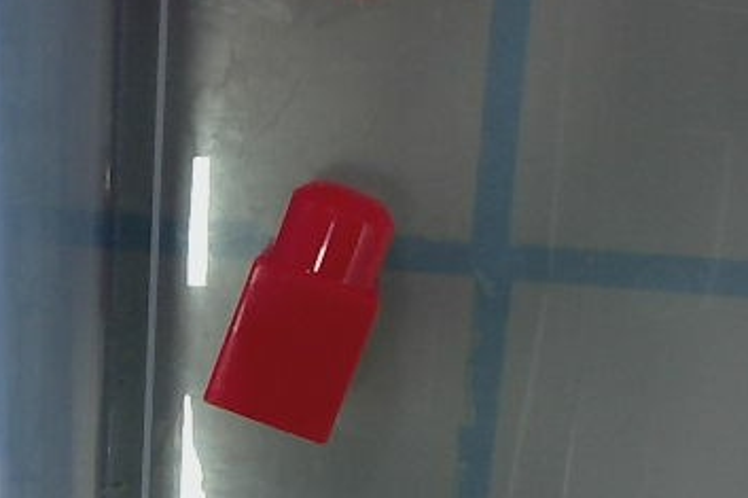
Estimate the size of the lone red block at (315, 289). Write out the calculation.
Real span ≈ 5.9 cm
Endpoints: (264, 423), (354, 190)
Span in the image = sqrt((354 - 264)^2 + (423 - 190)^2) = 250 px
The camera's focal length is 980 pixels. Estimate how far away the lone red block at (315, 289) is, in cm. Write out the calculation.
Distance from the camera = focal length * real span / span in the image = 980 * 5.9 / 250 = 23.1 cm
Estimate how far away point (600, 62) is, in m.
0.249
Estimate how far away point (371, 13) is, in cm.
24.8
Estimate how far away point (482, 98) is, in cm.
25.1
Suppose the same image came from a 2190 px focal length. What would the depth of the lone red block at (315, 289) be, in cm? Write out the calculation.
Distance from the camera = focal length * real span / span in the image = 2190 * 5.9 / 250 = 51.7 cm
